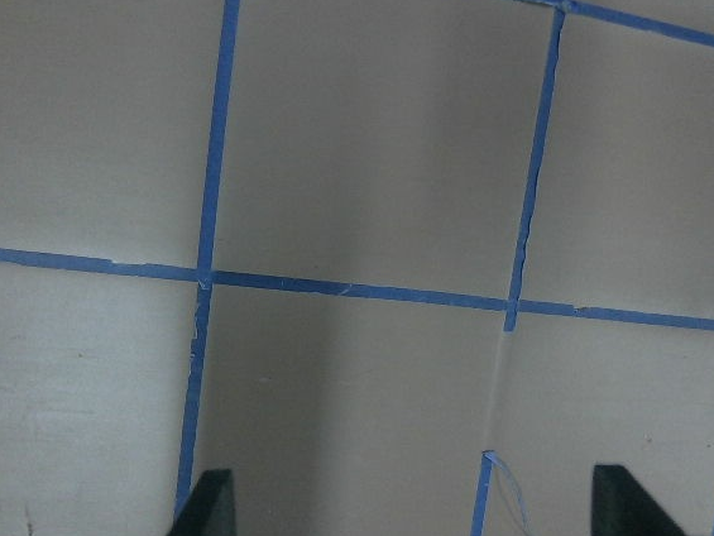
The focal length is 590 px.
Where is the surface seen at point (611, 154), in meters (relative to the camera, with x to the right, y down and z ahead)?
(0.207, -0.092, 0.476)

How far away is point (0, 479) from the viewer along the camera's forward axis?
411 mm

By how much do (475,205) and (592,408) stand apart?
20.6 centimetres

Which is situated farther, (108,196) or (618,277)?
(618,277)

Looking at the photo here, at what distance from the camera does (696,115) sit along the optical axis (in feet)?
1.600

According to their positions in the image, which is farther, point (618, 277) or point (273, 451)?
point (618, 277)

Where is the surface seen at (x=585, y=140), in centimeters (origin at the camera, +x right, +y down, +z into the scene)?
(18.4, -10.2, 47.0)

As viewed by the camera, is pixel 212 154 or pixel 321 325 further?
pixel 321 325

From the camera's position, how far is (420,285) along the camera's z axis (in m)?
0.456

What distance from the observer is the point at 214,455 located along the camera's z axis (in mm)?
439

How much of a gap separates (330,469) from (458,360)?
132 mm

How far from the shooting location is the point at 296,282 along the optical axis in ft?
1.432

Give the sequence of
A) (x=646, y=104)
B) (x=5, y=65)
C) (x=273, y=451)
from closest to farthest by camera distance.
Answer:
(x=5, y=65)
(x=273, y=451)
(x=646, y=104)

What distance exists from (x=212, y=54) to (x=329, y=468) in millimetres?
318

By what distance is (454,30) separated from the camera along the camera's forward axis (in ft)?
1.436

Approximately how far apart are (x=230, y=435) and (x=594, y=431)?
307mm

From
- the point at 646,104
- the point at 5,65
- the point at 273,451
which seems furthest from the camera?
the point at 646,104

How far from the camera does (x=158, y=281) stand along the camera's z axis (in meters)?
0.417

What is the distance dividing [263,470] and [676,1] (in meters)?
0.497

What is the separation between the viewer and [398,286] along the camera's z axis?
17.83 inches

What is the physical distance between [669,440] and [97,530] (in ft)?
1.571

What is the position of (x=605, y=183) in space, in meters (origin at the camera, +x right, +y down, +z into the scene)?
(0.204, -0.069, 0.478)

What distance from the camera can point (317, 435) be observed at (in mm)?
454
